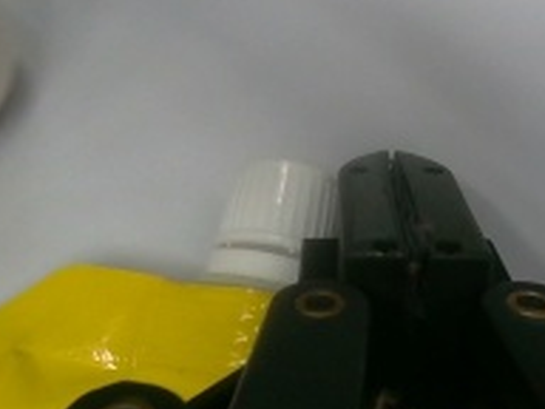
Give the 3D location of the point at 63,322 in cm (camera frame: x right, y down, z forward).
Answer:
(-3.3, 1.9, 10.2)

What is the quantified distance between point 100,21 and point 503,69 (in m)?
0.09

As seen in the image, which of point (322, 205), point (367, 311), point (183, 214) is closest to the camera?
point (367, 311)

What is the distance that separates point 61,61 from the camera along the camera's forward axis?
13.7 centimetres

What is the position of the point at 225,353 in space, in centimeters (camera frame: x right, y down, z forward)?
(-0.6, 1.9, 8.1)

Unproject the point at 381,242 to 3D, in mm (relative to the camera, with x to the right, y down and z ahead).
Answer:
(14, 5, 78)

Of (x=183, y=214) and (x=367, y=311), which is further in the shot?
(x=183, y=214)

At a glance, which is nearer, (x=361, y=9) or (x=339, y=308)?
(x=339, y=308)

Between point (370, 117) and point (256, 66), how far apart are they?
2.7 centimetres

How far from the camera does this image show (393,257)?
0.07 m

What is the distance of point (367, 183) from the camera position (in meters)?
0.09

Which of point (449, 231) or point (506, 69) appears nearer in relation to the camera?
point (449, 231)

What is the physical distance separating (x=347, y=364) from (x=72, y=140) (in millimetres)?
87

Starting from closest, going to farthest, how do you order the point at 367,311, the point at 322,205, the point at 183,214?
the point at 367,311 < the point at 322,205 < the point at 183,214

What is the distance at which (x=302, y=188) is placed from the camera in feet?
0.32

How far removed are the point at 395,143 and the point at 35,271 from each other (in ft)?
0.23

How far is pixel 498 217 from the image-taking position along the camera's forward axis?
0.11m

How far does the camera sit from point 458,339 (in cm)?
7.5

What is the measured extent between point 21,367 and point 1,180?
0.04 m

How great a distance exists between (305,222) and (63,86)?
7.0cm

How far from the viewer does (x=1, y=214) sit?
124mm

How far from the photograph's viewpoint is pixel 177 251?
0.12 m

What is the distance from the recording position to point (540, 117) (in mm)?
116
